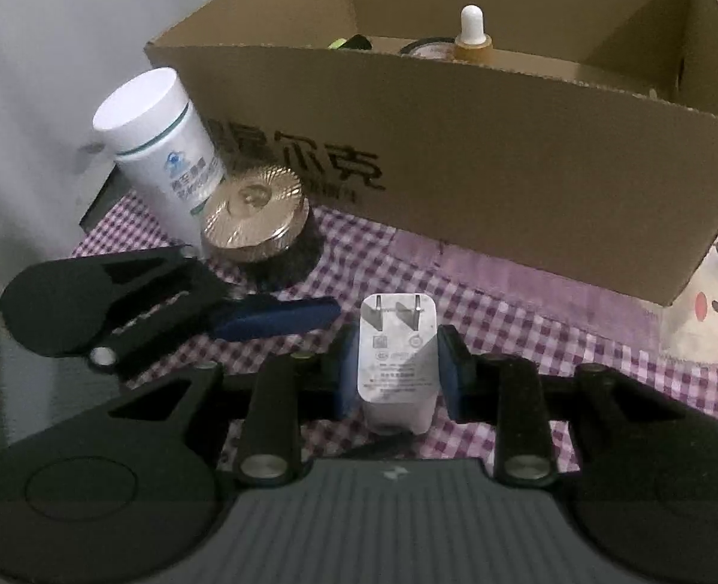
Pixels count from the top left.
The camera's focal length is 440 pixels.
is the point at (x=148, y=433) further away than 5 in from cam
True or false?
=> false
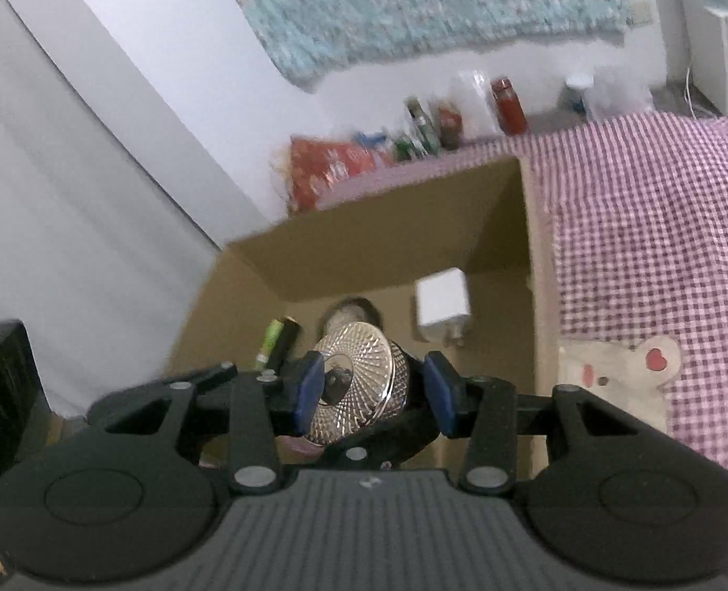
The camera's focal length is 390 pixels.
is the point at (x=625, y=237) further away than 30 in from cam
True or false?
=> false
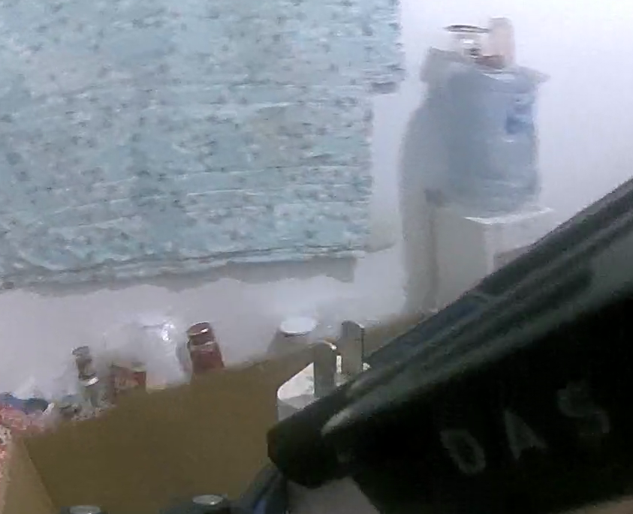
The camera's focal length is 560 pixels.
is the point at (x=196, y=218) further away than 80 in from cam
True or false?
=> false
